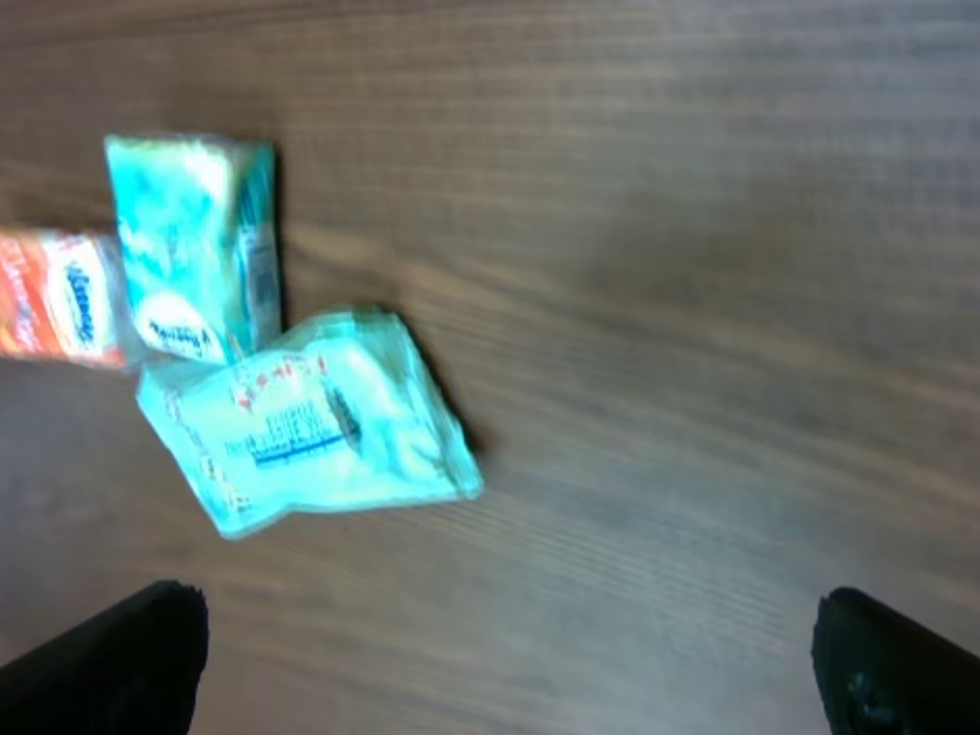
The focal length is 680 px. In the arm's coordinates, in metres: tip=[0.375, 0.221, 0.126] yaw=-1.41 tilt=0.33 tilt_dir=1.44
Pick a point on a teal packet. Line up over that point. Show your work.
Teal packet: at (313, 429)
Going straight down, the gripper lands at: (646, 352)
Error right in the picture ≈ -0.107 m
Error up in the picture ≈ -0.031 m
Picture right, in the arm's axes = (cos(yaw), sin(yaw)) = (cos(-1.41), sin(-1.41)) = (0.160, -0.987)
Picture up, in the arm's axes = (-sin(yaw), cos(yaw)) = (0.987, 0.160)
Move = error right × picture right + error up × picture up = -0.107 × (0.160, -0.987) + (-0.031) × (0.987, 0.160) = (-0.048, 0.101) m
Target = tip + move = (0.375, 0.221) + (-0.048, 0.101) = (0.327, 0.322) m
Distance to move = √((-0.048)² + 0.101²) = 0.112 m
Lined up before moving (within 0.02 m)? 0.112 ≥ 0.02, so no
